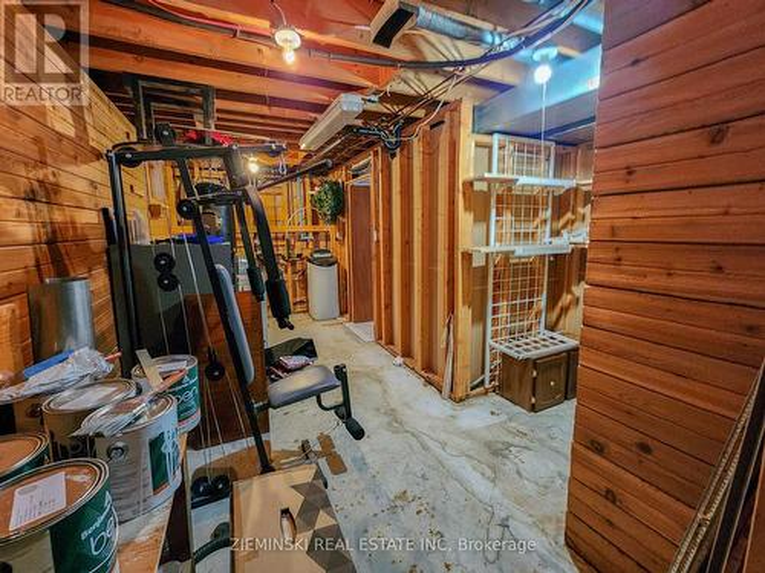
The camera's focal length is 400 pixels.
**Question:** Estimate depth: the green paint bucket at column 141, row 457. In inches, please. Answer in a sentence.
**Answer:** The green paint bucket at column 141, row 457 lies at roughly 25.5 inches from the camera.

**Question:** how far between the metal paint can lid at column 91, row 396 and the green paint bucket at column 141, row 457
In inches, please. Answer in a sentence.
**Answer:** As the crow flies, the metal paint can lid at column 91, row 396 to the green paint bucket at column 141, row 457 is 6.1 inches.

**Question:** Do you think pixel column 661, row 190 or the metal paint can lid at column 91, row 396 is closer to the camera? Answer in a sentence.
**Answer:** From the camera's viewpoint, the closer of pixel column 661, row 190 and the metal paint can lid at column 91, row 396 is the metal paint can lid at column 91, row 396.

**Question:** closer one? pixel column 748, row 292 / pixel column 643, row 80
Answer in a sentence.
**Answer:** In this photo, of pixel column 748, row 292 and pixel column 643, row 80, the one closer to the camera is pixel column 748, row 292.

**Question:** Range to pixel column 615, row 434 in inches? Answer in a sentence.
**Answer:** The depth of pixel column 615, row 434 is 40.9 inches.

